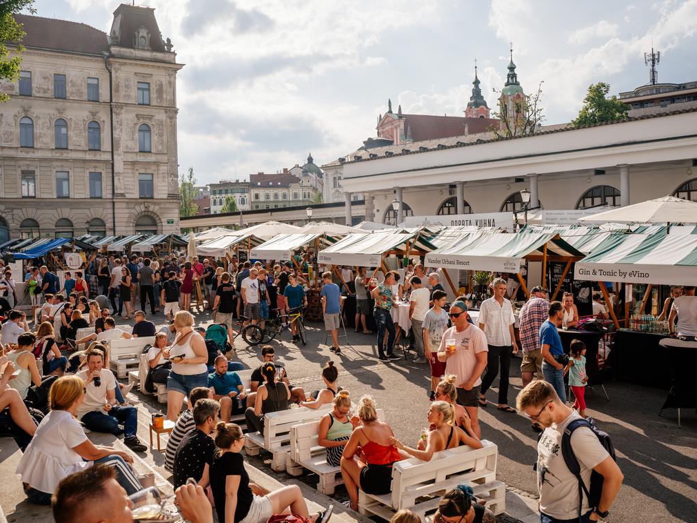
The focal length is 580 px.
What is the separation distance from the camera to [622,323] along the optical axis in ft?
43.4

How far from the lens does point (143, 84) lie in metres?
52.6

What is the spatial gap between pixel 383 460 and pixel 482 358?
7.57 ft

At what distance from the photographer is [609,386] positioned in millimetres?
10392

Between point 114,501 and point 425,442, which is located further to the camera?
point 425,442

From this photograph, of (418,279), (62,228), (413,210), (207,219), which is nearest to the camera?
(418,279)

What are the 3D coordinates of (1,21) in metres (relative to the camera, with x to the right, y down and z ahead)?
(-13.88, -9.60, 23.29)

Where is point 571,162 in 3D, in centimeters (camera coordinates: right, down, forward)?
(1102, -488, 2842)

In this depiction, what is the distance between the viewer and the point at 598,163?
27.5 metres

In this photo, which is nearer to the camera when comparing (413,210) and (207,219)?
(413,210)

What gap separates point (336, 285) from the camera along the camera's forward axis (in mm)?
14145

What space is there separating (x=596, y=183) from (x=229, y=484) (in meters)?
28.9

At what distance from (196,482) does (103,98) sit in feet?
175

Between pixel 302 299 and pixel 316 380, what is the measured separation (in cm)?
477

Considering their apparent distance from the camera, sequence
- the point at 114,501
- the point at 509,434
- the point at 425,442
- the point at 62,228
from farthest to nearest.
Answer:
the point at 62,228 > the point at 509,434 > the point at 425,442 > the point at 114,501

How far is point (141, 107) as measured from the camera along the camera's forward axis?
172ft

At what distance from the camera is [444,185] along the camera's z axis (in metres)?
36.7

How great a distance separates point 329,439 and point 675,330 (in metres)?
7.46

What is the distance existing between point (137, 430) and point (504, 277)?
15.4 metres

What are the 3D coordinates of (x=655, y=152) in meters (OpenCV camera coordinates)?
(13.62, -4.81, 25.49)

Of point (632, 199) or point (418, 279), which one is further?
point (632, 199)

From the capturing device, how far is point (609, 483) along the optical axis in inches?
148

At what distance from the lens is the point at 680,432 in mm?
7789
